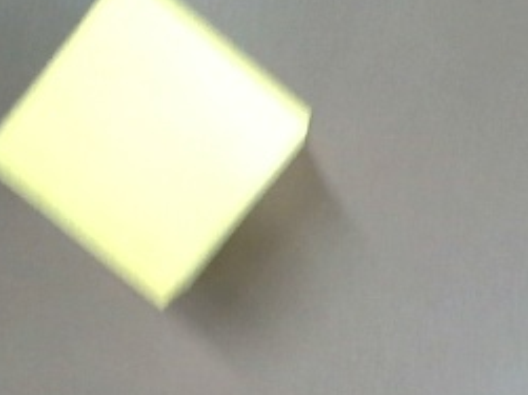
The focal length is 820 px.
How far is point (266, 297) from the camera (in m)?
0.27
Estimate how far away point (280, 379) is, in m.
0.28
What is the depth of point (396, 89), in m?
0.27
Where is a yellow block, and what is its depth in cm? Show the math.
Position in the image: (150, 137)
Edge pixels: (69, 233), (225, 40)
Size in pixels = √((225 − 69)² + (233 − 40)²) = 248 px
Actual size ≈ 6.3 cm
Distance from the camera = focal length × actual size / size in pixels = 820 × 6.3 / 248 = 20.8 cm
